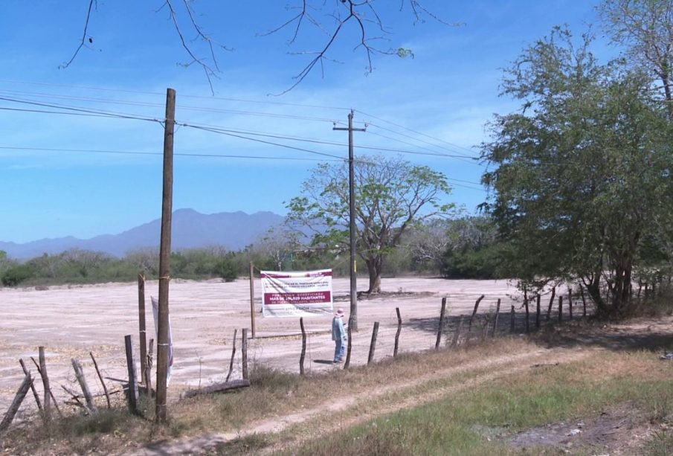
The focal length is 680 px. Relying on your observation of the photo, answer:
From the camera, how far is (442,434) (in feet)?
28.3

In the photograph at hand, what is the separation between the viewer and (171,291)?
68.7m

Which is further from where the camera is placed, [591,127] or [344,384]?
[591,127]

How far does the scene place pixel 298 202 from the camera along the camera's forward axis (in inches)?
1845

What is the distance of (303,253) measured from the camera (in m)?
47.2

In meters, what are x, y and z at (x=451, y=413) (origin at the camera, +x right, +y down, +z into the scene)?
(1.74, 2.81, 10.27)

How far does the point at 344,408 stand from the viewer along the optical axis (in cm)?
1191

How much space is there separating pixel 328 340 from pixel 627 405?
46.0ft

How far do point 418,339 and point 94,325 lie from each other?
1691cm

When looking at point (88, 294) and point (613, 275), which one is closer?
point (613, 275)

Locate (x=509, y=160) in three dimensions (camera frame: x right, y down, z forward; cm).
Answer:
(650, -254, 2541)

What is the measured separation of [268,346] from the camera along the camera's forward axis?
21.3 m

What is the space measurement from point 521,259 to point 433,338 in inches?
164

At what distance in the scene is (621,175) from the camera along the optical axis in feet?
65.4

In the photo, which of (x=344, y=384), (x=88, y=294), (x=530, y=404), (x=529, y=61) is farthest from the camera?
(x=88, y=294)

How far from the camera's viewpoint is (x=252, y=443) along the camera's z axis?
946 centimetres

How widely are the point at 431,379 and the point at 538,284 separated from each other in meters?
10.9

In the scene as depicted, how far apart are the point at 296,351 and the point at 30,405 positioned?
357 inches

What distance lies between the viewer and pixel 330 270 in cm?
2203

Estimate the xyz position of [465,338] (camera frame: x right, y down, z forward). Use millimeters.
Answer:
(3552, 3039, 18703)

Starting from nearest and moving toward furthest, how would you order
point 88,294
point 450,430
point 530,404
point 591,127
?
point 450,430, point 530,404, point 591,127, point 88,294

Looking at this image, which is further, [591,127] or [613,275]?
[613,275]

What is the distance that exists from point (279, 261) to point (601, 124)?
177 ft
